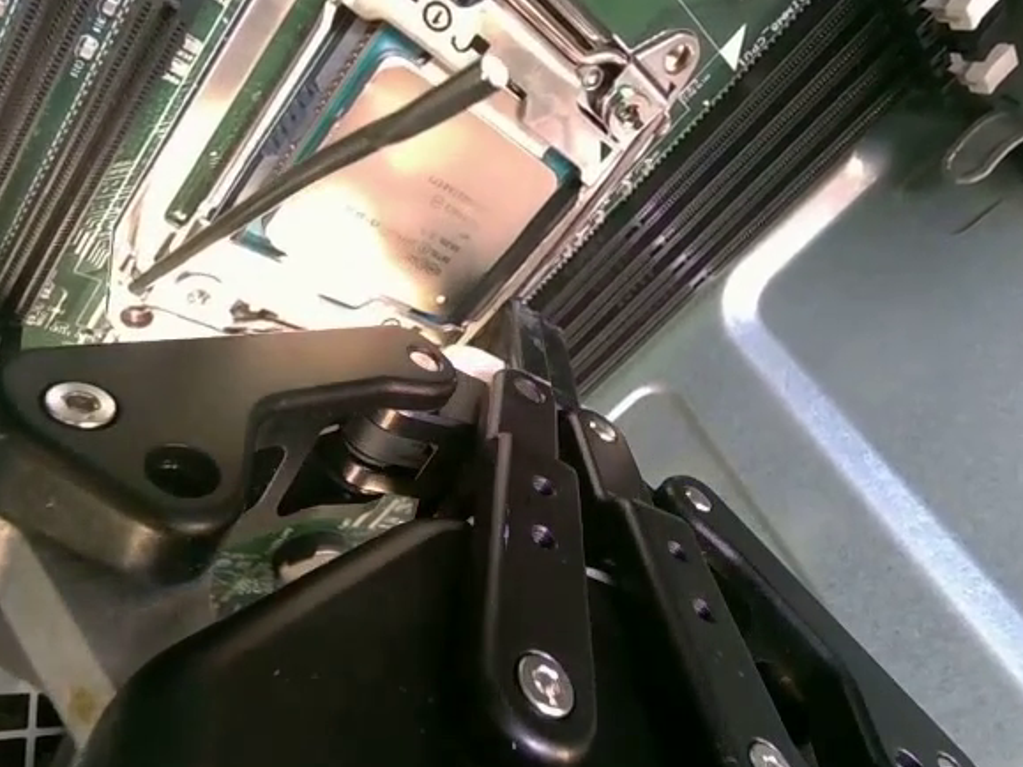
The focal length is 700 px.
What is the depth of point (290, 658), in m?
0.06
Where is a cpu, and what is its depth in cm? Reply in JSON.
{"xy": [401, 189], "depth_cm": 11.8}
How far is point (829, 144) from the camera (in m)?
0.15
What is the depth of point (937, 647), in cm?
13.2
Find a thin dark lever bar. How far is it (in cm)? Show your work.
Pixel: (341, 145)
Edge pixels: (135, 277), (499, 69)
Size in the image = √((499 − 135)² + (277 − 69)²) = 419 px
True size ≈ 7.0 cm
Distance = focal length × true size / size in the image = 700 × 7.0 / 419 = 11.7 cm
